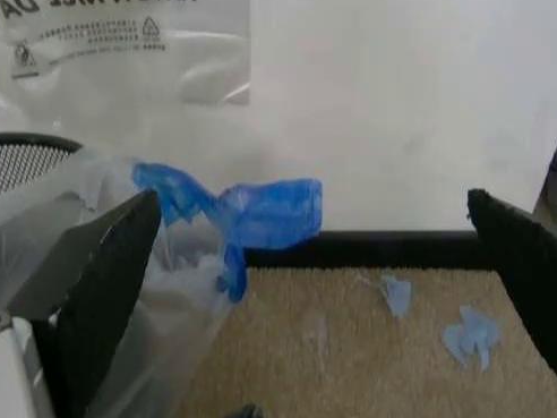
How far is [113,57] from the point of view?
1.281 ft

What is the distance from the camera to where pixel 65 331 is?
70 millimetres

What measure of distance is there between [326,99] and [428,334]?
26.2cm

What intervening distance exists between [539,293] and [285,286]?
442 mm

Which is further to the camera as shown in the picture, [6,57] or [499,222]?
[6,57]

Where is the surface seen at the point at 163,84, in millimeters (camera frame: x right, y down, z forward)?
(-132, -107, 415)

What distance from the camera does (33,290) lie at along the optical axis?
74mm

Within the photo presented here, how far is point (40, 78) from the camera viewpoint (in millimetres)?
363

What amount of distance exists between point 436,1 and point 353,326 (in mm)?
305

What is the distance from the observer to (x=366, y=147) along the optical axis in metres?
0.452

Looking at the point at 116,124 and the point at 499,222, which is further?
the point at 116,124

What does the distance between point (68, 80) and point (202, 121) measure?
14.4 centimetres

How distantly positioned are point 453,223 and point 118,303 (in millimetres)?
502

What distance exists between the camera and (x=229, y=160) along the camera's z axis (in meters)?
0.465

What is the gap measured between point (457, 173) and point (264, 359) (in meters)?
0.303

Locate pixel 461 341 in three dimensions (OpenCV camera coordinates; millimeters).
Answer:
(232, 126, 468)

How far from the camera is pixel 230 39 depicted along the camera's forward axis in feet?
1.280

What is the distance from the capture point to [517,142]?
0.445 metres

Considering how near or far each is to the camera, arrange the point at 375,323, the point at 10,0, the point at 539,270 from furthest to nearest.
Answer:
the point at 375,323
the point at 10,0
the point at 539,270

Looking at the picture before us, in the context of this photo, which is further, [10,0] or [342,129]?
[342,129]

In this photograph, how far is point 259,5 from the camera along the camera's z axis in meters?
0.373

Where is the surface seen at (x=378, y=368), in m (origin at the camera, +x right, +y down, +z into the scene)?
(0.122, 0.146, 0.451)

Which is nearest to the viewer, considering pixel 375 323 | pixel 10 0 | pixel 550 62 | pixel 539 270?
pixel 539 270
